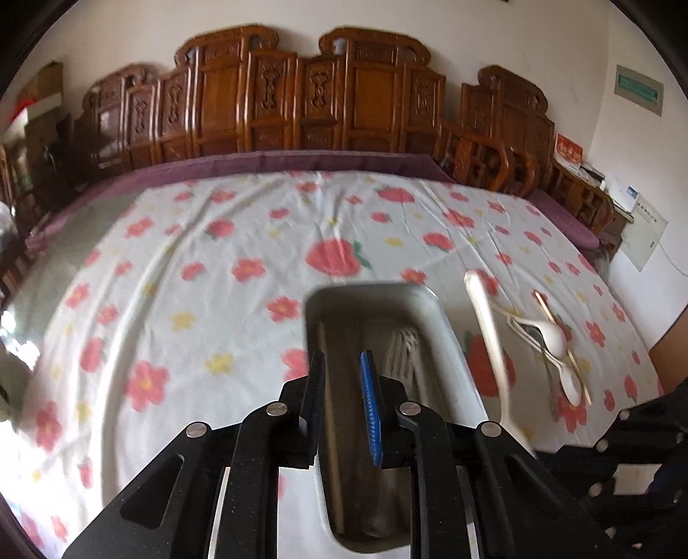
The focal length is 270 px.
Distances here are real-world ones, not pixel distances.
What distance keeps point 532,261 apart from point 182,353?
21.58 inches

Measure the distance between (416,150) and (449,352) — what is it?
3.864ft

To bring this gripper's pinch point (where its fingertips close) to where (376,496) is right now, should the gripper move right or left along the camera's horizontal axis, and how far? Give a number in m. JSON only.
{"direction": "right", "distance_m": 0.025}

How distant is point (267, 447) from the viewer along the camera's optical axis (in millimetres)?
60

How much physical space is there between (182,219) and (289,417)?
44.6 cm

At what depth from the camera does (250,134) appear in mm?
977

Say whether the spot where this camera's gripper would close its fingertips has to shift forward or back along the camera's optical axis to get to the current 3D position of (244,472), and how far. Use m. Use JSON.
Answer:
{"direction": "back", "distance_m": 0.081}

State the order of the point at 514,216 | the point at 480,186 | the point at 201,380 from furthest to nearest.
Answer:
the point at 480,186 → the point at 514,216 → the point at 201,380

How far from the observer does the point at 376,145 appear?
107.2cm

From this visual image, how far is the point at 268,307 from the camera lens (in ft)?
0.909

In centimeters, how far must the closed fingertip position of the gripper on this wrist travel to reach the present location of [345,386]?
10.2

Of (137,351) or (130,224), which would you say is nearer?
(137,351)

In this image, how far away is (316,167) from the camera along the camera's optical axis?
0.884 m

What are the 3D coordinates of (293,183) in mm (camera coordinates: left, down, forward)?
(102, -224, 504)

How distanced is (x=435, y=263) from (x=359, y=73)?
1.068m

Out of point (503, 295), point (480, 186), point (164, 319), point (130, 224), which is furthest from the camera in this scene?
point (480, 186)

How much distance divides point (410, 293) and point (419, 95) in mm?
1188

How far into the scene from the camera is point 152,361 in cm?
21.1

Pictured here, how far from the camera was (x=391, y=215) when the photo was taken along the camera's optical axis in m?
0.439

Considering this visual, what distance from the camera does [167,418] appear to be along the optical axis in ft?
0.578

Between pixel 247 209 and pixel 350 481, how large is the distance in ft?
1.386

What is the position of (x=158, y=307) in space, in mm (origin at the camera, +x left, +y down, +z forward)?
(222, 17, 260)

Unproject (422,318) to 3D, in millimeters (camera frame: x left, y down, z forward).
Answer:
(-79, 26, 255)

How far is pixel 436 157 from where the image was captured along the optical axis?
107.7cm

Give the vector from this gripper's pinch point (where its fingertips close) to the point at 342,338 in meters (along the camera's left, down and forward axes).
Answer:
(0.000, 0.010, 0.125)

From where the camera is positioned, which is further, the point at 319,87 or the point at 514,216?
the point at 319,87

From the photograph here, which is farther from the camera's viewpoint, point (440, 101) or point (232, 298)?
point (440, 101)
